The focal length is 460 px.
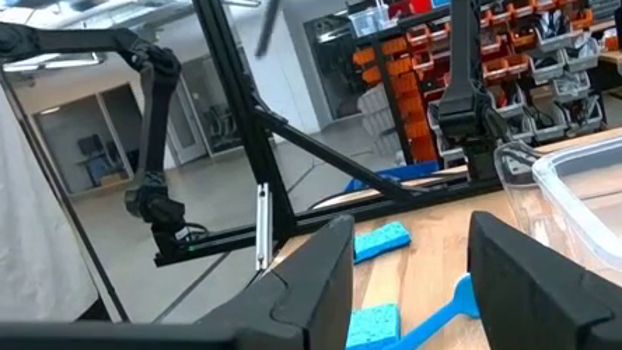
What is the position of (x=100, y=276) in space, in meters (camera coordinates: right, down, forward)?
(-1.236, 0.597, 2.857)

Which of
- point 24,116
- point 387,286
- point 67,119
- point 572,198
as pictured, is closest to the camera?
point 572,198

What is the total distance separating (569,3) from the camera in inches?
77.02

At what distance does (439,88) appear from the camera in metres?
2.389

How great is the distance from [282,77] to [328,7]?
36.26 inches

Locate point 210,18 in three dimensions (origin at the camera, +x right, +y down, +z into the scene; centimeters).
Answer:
(-16.1, -25.4, 74.7)

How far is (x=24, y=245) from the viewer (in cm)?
244.6

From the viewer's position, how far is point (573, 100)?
2.029m

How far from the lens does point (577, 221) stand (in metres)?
0.221

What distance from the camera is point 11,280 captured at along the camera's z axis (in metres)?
2.355

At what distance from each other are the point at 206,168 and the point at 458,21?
4.813 metres

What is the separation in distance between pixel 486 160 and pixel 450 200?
0.088 meters

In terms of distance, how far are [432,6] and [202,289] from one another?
2219 mm

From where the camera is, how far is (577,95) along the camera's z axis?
6.563 ft

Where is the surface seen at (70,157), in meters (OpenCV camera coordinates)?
(-2.396, -0.185, 4.836)

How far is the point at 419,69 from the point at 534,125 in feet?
2.179

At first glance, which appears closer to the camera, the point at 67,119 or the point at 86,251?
the point at 86,251

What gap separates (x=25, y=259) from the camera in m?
2.440

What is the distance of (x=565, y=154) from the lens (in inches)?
13.09

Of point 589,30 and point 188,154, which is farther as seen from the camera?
point 188,154

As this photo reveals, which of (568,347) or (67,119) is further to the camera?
(67,119)

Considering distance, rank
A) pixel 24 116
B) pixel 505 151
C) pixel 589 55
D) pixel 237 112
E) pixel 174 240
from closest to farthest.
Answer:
pixel 505 151
pixel 237 112
pixel 174 240
pixel 589 55
pixel 24 116

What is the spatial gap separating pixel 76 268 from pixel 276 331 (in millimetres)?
2999
